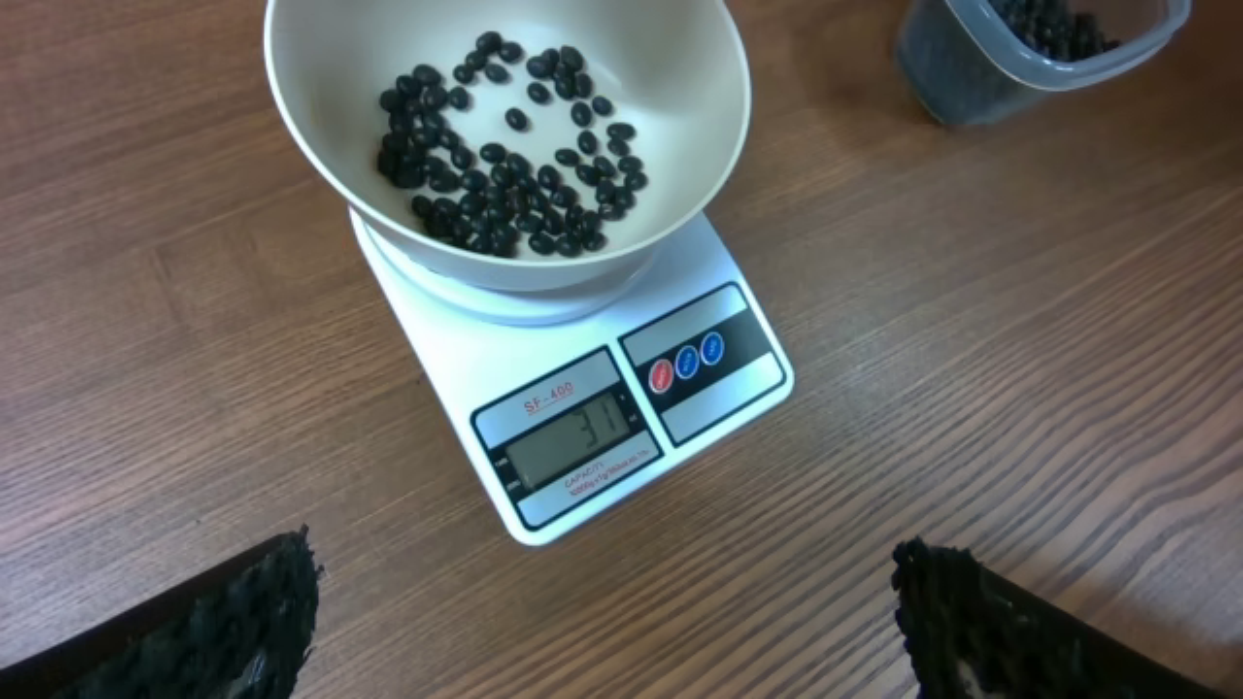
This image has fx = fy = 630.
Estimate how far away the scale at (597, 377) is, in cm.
29.6
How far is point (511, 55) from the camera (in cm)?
28.8
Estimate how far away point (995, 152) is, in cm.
40.0
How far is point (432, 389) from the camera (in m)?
0.280
